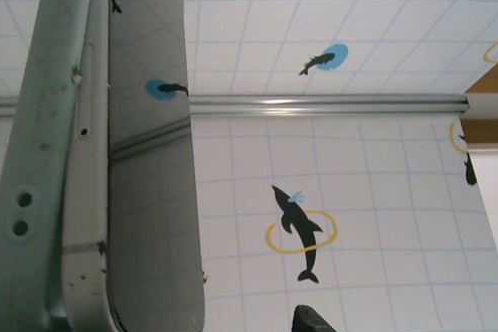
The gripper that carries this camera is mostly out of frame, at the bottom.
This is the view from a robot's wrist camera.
Fingertips: closer than 0.11 m to the pale grey-green rubbery case @ (22, 316)?
A: No
B: Yes
B
